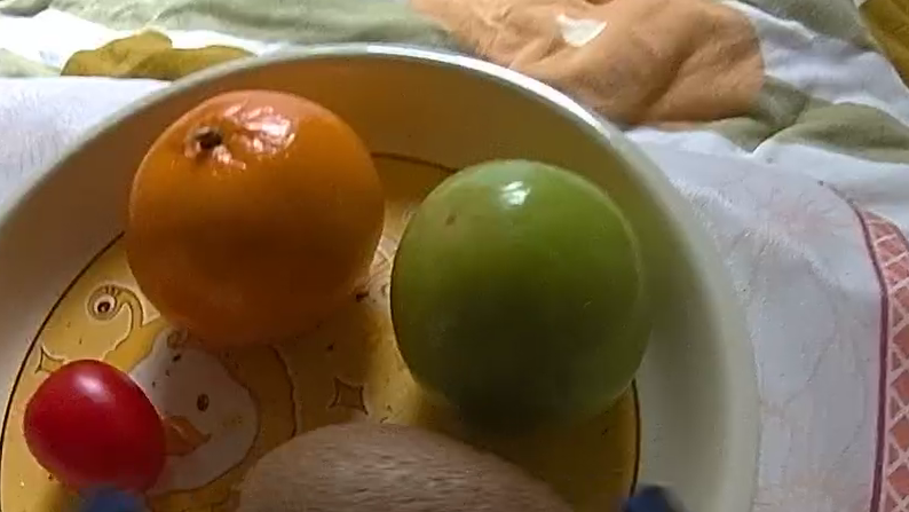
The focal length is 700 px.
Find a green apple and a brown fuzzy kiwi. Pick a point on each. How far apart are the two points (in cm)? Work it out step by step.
Green apple: at (521, 314), depth ≈ 11.8 cm
Brown fuzzy kiwi: at (330, 485), depth ≈ 11.5 cm
Difference across the image ≈ 4.3 cm
Depth difference = 11.8 − 11.5 = 0.3 cm
Distance = √(difference across the image² + depth difference²) = √(4.3² + 0.3²) = 4.3 cm
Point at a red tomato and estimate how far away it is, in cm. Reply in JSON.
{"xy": [88, 423], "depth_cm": 14.4}
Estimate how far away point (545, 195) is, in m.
0.12
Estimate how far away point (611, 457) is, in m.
0.14
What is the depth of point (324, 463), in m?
0.12
